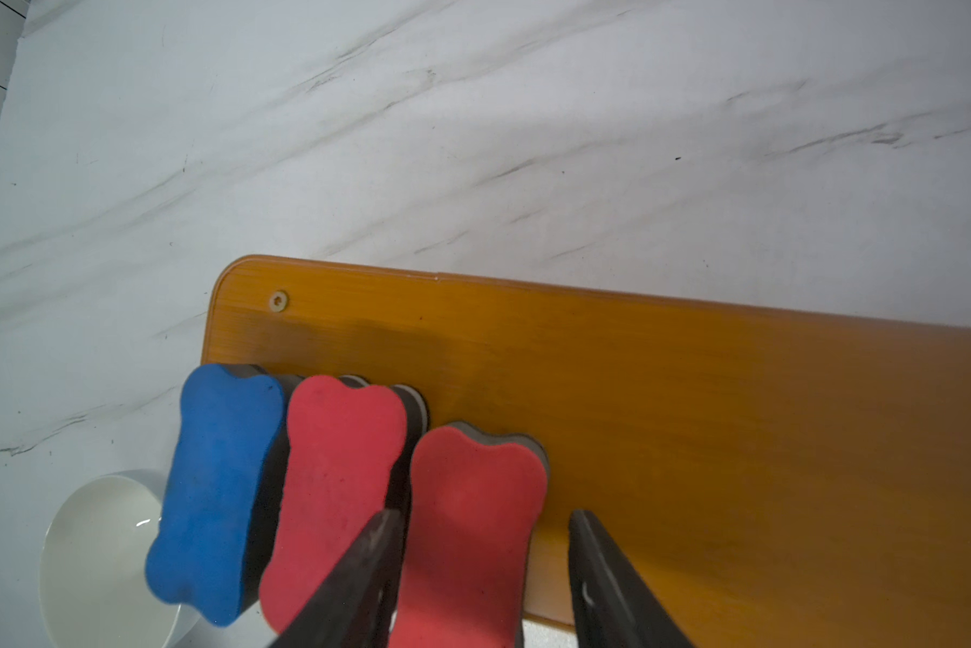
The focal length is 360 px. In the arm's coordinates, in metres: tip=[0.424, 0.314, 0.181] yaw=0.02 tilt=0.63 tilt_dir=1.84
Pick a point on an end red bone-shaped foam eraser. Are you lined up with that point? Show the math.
End red bone-shaped foam eraser: at (472, 493)
Spot straight below the gripper: (487, 527)
Offset right in the picture ≈ -0.005 m
Offset up in the picture ≈ 0.007 m
Picture right, in the arm's axes = (cos(yaw), sin(yaw)) = (cos(0.02), sin(0.02)) = (1.000, 0.020)
Picture up, in the arm's axes = (-sin(yaw), cos(yaw)) = (-0.020, 1.000)
Move = offset right × picture right + offset up × picture up = -0.005 × (1.000, 0.020) + 0.007 × (-0.020, 1.000) = (-0.005, 0.007) m
Goal = tip + move = (0.424, 0.314) + (-0.005, 0.007) = (0.419, 0.321) m
Distance to move = √((-0.005)² + 0.007²) = 0.009 m
Lined up (within 0.02 m)? 0.009 < 0.02, so yes
